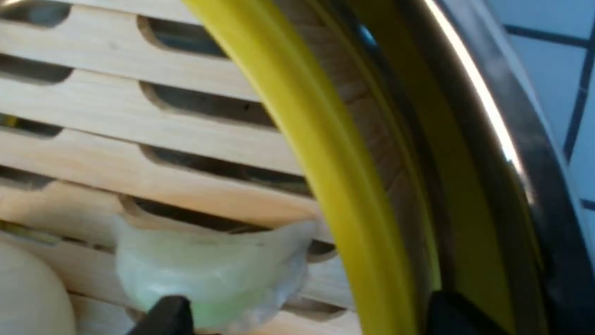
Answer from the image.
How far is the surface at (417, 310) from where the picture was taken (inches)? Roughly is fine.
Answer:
Looks like 4 in.
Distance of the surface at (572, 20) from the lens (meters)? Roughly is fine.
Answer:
Maybe 0.16 m.
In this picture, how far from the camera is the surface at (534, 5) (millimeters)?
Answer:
About 159 mm from the camera.
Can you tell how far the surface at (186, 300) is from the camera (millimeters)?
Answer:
I'd say 112 mm.
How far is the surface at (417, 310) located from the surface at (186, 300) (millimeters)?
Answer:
41 mm or so.
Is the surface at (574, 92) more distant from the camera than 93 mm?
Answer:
yes
